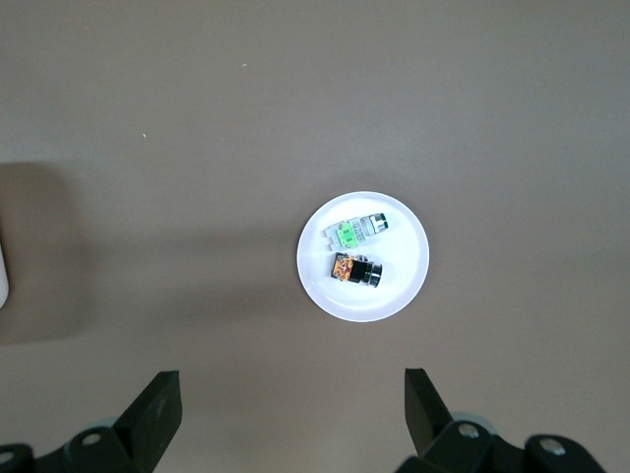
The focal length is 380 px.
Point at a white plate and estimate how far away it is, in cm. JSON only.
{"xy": [401, 248], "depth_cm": 53.9}
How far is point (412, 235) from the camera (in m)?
0.535
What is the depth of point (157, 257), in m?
0.540
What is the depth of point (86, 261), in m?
0.539
